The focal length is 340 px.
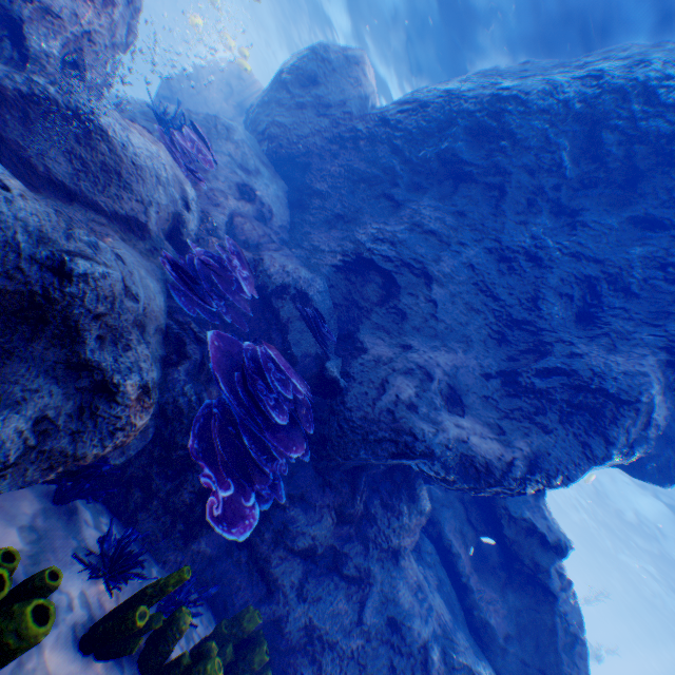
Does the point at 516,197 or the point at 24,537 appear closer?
the point at 24,537

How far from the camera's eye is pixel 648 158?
5.69 meters

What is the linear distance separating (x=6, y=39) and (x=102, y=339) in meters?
4.31

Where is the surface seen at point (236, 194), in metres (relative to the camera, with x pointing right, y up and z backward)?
(-2.11, 3.00, -7.08)

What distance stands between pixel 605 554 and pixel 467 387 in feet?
129

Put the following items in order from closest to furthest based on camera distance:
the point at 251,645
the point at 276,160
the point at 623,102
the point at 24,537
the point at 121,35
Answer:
1. the point at 24,537
2. the point at 251,645
3. the point at 121,35
4. the point at 623,102
5. the point at 276,160

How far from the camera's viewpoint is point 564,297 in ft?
19.3

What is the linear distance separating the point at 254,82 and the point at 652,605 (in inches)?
1807

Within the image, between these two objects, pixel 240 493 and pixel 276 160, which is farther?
pixel 276 160

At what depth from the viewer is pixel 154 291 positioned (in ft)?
12.2

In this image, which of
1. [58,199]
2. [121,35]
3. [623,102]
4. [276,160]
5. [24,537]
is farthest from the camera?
[276,160]

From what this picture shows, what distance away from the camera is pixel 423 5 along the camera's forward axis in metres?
12.0

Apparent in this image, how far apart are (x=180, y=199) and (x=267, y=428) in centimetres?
356

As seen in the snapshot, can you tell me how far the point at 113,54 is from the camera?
527 cm

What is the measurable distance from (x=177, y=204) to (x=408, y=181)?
15.3 feet

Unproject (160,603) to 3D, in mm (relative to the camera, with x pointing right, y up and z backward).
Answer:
(-1713, -2583, -3273)

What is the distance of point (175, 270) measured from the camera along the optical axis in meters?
4.27

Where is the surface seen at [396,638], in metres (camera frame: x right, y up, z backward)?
(0.83, -4.28, -4.80)

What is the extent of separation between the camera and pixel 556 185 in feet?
20.4

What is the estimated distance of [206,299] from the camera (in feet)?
16.0

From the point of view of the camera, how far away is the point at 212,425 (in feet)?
12.3

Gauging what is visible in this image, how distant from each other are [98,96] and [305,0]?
21.4 meters
